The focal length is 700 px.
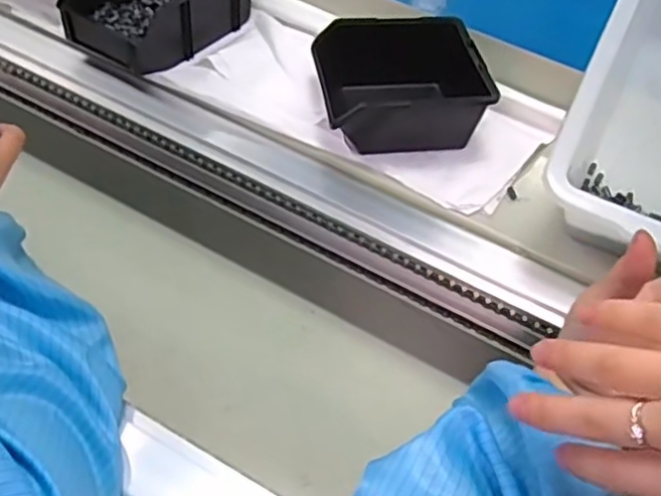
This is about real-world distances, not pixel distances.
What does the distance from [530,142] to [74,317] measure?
1.263 feet

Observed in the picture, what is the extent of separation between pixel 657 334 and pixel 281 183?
35.7 cm

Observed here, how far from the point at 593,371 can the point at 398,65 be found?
0.421 metres

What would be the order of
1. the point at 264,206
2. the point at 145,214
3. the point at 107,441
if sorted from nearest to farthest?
the point at 107,441, the point at 264,206, the point at 145,214

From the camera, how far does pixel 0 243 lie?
43.2 centimetres

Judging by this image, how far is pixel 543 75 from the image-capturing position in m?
0.621

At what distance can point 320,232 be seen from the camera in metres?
0.555

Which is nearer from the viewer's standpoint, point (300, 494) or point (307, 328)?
point (300, 494)

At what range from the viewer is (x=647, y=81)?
0.608 m

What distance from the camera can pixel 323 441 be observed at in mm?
551

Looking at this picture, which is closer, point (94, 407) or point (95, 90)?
point (94, 407)

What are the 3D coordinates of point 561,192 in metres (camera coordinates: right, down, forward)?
(0.152, -0.036, 0.452)

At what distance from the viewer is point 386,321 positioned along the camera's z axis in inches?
23.71

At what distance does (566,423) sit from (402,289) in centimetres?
27.5

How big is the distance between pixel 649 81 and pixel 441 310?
28.9cm

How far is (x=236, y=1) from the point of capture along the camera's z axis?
2.191ft

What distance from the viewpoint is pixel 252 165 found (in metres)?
0.569

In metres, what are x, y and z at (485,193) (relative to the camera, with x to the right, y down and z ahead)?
(0.123, -0.043, 0.553)

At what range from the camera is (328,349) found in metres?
0.598

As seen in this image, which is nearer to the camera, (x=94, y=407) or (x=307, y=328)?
(x=94, y=407)

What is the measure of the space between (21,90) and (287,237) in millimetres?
291

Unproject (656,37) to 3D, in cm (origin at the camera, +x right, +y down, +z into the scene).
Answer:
(28.9, -18.6, 60.0)

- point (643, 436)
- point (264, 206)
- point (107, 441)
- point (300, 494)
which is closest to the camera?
point (643, 436)
